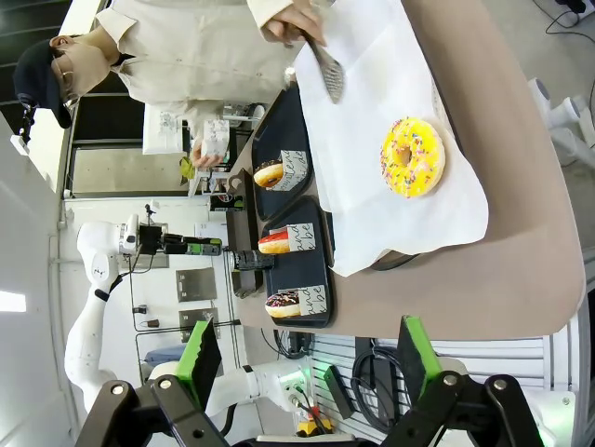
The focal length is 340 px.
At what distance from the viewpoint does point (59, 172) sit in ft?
10.120

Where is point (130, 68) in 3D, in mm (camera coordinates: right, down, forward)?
(-400, -385, 670)

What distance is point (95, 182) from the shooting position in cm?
348.5

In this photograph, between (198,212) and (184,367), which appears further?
(198,212)

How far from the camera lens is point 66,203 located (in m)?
3.260

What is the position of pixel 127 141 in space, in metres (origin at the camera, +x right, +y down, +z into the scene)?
(-2.096, -1.094, 3.684)

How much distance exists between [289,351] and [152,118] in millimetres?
2071

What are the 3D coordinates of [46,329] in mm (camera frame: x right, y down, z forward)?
(-2615, 1029, 2703)

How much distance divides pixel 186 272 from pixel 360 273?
145.64 inches

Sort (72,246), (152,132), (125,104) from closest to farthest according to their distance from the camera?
1. (152,132)
2. (72,246)
3. (125,104)

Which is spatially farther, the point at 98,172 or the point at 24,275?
the point at 98,172

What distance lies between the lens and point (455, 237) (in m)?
0.324

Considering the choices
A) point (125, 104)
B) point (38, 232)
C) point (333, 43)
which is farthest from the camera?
point (125, 104)

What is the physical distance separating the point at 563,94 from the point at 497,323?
1.024m

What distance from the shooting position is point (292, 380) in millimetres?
1021

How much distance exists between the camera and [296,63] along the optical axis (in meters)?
0.621

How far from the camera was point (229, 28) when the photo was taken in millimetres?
647

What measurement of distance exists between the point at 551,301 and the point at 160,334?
13.025 feet

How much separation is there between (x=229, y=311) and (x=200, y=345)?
4.173m

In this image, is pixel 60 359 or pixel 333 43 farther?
pixel 60 359

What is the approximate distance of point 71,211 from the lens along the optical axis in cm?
328.9

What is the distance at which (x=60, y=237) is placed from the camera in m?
3.212

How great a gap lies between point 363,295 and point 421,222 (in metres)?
0.180
